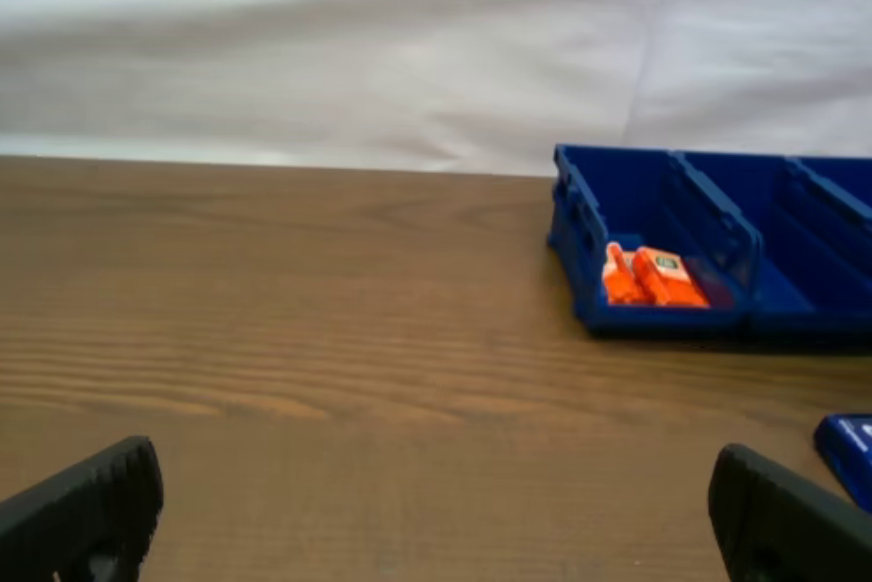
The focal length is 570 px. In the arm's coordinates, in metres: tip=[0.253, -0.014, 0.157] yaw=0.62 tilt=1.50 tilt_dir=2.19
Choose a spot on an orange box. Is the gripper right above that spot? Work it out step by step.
Orange box: at (665, 280)
Going straight down, the gripper lands: below the image
Offset right in the image ≈ 0.153 m
Offset up in the image ≈ 0.271 m
Image right, in the arm's axes = (cos(yaw), sin(yaw)) = (cos(0.62), sin(0.62)) = (0.814, 0.581)
Image up, in the arm's axes = (-sin(yaw), cos(yaw)) = (-0.581, 0.814)
Move = offset right × image right + offset up × image up = 0.153 × (0.814, 0.581) + 0.271 × (-0.581, 0.814) = (-0.033, 0.309) m
New position = tip + move = (0.253, -0.014) + (-0.033, 0.309) = (0.220, 0.295) m
Distance to move = √((-0.033)² + 0.309²) = 0.311 m
Lined up (within 0.02 m)? 0.311 ≥ 0.02, so no
